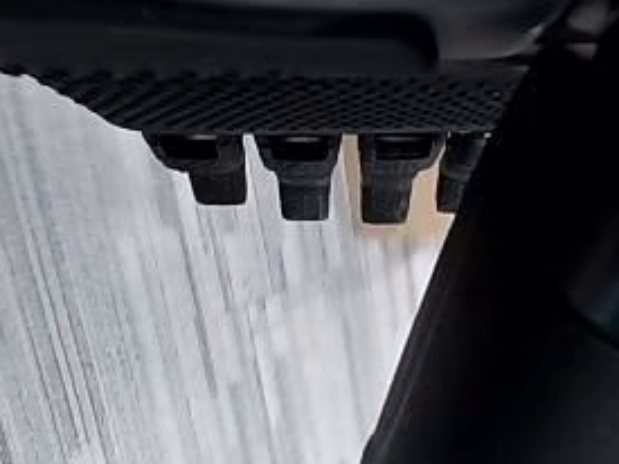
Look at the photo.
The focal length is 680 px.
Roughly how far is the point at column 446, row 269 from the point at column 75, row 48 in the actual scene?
~3.9cm
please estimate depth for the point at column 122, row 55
~6.5cm
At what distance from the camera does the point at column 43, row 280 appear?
~76.7cm
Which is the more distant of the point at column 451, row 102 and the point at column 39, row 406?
the point at column 39, row 406
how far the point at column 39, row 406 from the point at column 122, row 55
~78.4cm
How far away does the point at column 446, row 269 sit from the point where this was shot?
~5.5cm
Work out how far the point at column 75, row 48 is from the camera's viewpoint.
~6.4cm
